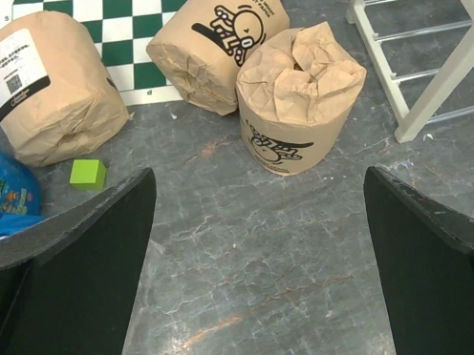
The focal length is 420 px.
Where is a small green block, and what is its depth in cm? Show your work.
Location: (88, 173)
Opposite edges: (71, 174), (105, 174)
Size in pixels = 105 - 71 = 34 px
Real size ~ 3.2 cm
Distance = focal length * real size / size in pixels = 420 * 3.2 / 34 = 39.5 cm
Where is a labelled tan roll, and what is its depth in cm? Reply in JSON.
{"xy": [232, 15], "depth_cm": 39.2}
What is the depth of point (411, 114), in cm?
41.5
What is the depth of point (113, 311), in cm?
10.5
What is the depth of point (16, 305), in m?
0.064
